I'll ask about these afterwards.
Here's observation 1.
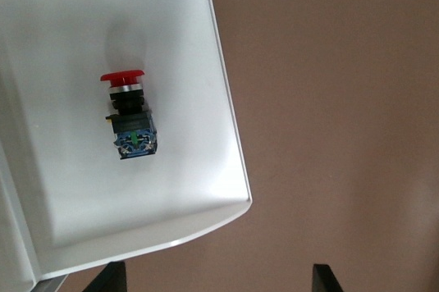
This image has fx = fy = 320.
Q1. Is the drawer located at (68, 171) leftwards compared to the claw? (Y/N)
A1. Y

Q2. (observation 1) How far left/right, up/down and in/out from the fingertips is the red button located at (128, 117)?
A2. left 9.8 cm, then up 8.0 cm, then forward 15.0 cm

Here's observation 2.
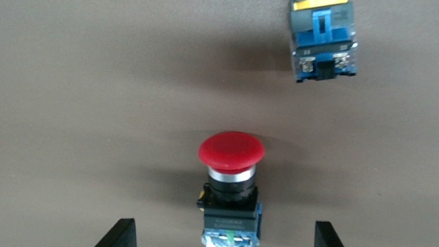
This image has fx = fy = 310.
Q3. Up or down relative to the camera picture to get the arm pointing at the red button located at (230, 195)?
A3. up

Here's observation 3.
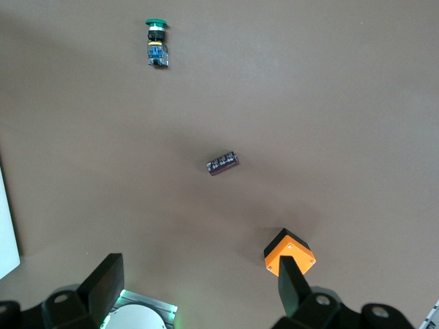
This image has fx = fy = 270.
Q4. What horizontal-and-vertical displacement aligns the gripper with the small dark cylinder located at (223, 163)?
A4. right 1.8 cm, then up 2.1 cm

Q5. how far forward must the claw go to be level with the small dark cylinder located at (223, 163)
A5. 37.7 cm

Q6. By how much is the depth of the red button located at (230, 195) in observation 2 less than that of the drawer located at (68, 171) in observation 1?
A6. 13.4 cm

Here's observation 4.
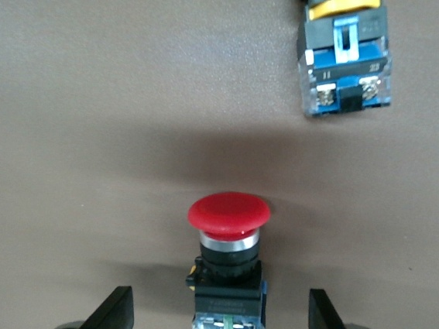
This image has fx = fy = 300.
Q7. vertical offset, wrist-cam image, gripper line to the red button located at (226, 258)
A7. up 3.0 cm

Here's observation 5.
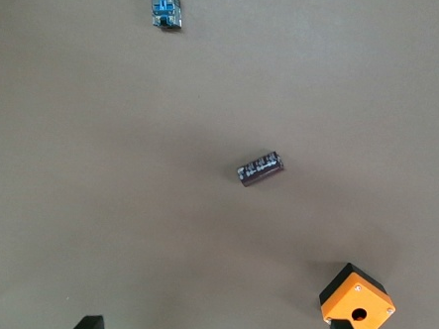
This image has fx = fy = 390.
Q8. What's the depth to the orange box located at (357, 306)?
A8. 54.2 cm

